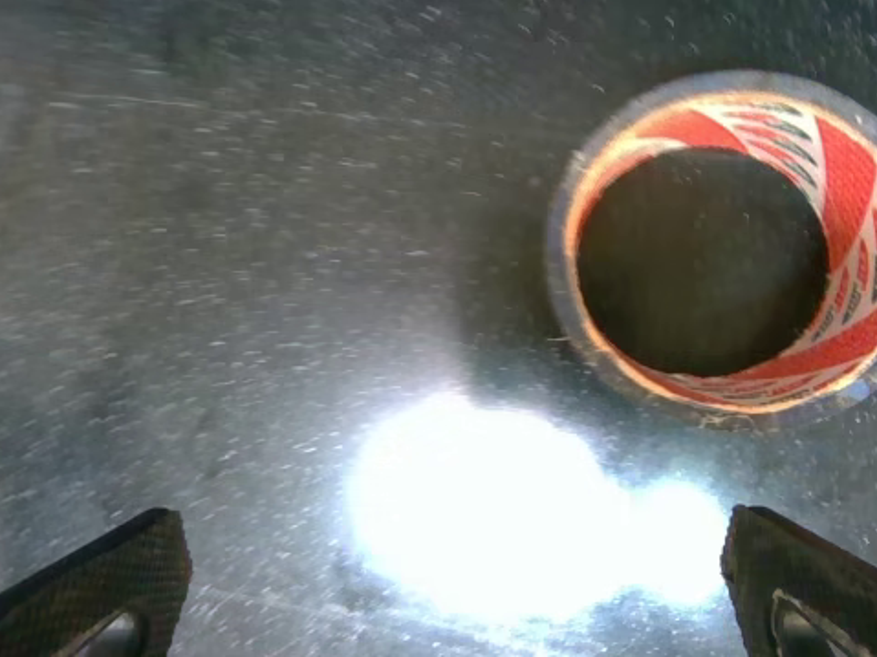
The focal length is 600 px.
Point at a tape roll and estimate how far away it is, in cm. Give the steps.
Pixel: (775, 118)
Edge pixels: (745, 72), (745, 429)
Span in the image = 429 − 72 = 357 px
Actual span ≈ 8.9 cm
Depth = focal length × actual span ÷ span in the image = 600 × 8.9 ÷ 357 = 15.0 cm
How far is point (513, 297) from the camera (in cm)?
21.2
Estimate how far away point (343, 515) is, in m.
0.230
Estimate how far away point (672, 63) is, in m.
0.197
